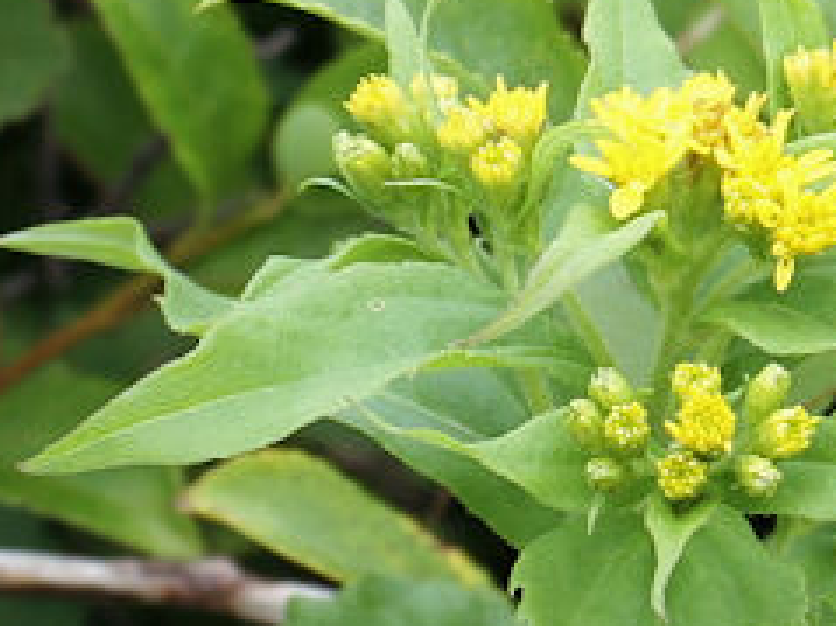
**What's the depth of the cluster of buds @ column 690, row 431 in this frame in cm? Format: JSON**
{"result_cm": 29.9}

**What's farther from the viewpoint: the spot at column 292, row 512 or the spot at column 722, row 197? Format: JSON**
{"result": "spot at column 292, row 512"}

**Find the distance between the spot at column 428, row 204 and the camera. Report lengths in cm. Format: JSON**
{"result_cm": 31.3}

